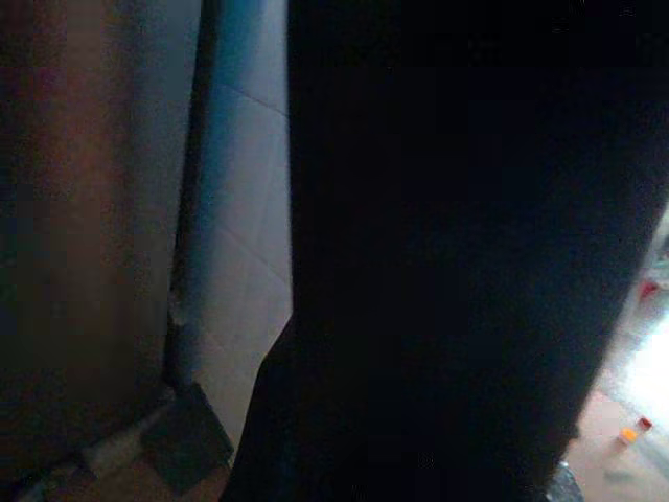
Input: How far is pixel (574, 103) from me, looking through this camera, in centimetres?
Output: Roughly 5.5 centimetres.
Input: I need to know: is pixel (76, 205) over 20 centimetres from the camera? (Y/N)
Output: Y
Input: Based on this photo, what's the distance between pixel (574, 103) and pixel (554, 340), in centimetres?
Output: Close to 3.1 centimetres.
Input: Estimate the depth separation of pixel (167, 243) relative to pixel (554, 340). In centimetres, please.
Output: Looks like 59.4 centimetres.
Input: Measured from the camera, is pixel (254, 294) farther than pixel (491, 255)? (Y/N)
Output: Y
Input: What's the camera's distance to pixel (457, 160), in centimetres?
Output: I'd say 5.6 centimetres.
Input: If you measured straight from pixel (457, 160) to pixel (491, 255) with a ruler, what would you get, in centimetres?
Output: Around 1.3 centimetres, point to point.
